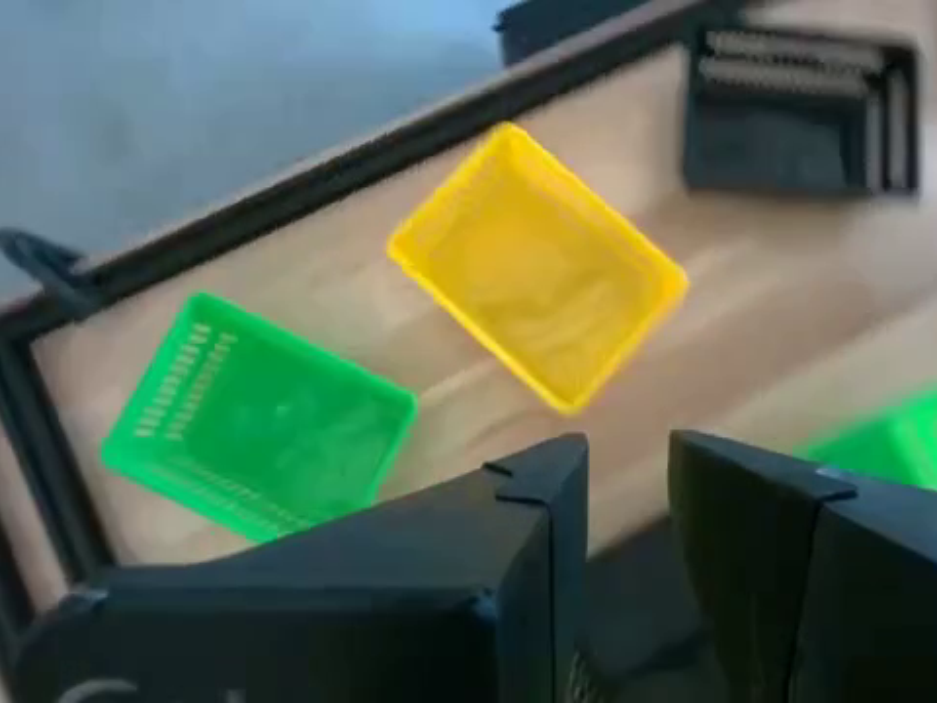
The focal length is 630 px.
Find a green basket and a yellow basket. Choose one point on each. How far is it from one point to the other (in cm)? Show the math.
Green basket: at (260, 428), depth ≈ 41.6 cm
Yellow basket: at (529, 260), depth ≈ 45.3 cm
Offset in the image plane ≈ 21.1 cm
Depth offset = 45.3 - 41.6 = 3.7 cm
Distance = √(offset in the image plane² + depth offset²) = √(21.1² + 3.7²) = 21.4 cm
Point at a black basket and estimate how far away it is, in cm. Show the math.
Position in the image: (803, 96)
Edge pixels: (688, 104), (918, 118)
Size in the image = √((918 - 688)² + (118 - 104)²) = 230 px
True size ≈ 16.2 cm
Distance from the camera = focal length × true size / size in the image = 630 × 16.2 / 230 = 44.4 cm
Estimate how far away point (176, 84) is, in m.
1.310
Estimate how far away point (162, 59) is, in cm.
131.5
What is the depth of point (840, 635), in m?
0.056
